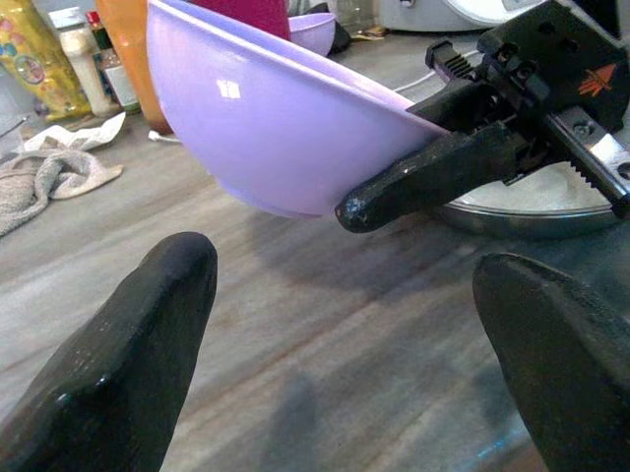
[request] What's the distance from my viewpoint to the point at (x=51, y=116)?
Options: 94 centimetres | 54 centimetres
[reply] 54 centimetres
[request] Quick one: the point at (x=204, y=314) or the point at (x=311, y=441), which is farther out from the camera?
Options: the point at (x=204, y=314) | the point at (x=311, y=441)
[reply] the point at (x=311, y=441)
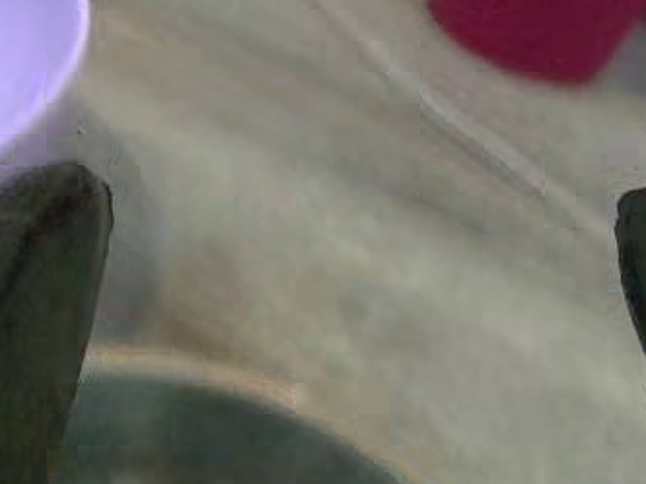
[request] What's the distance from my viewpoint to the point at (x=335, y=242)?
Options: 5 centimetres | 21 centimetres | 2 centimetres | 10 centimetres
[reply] 21 centimetres
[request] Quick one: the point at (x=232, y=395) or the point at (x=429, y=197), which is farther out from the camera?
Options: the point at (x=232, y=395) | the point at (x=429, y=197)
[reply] the point at (x=429, y=197)
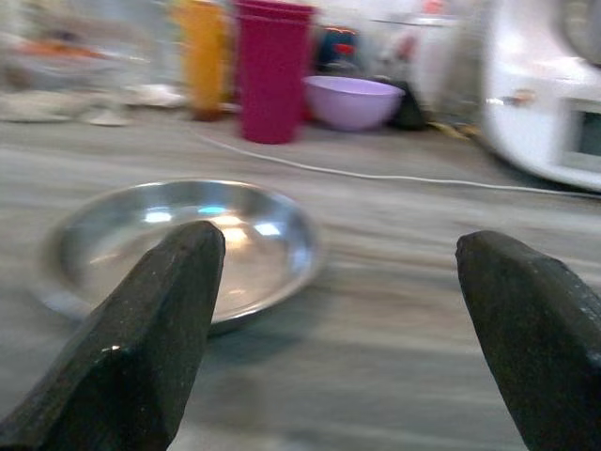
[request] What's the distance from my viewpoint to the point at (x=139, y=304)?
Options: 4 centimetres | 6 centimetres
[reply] 6 centimetres
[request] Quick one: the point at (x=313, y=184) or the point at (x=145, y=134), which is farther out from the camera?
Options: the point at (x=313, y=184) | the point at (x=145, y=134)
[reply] the point at (x=145, y=134)
